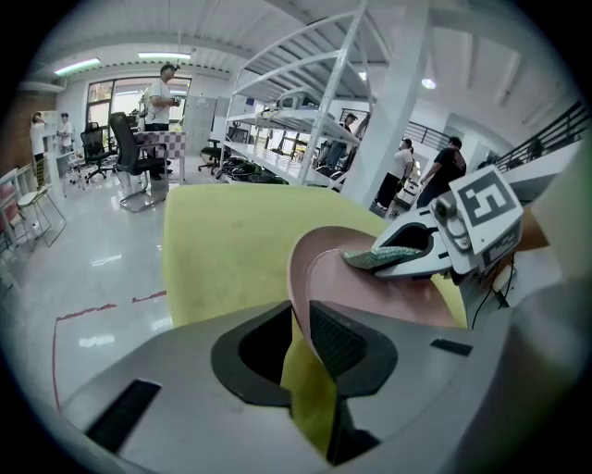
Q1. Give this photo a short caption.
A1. Two grippers working at a table

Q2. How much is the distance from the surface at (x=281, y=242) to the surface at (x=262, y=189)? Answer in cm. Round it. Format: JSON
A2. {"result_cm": 24}

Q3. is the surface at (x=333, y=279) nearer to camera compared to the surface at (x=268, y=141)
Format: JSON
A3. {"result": true}

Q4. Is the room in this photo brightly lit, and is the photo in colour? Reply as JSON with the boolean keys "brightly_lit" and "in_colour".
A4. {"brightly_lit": true, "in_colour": true}

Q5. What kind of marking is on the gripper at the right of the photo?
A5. It has a square black-and-white marker pattern.

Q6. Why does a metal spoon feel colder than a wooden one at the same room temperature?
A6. Metal conducts heat away from your hand faster than wood does.

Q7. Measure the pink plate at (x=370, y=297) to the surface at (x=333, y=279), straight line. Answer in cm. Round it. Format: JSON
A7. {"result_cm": 5}

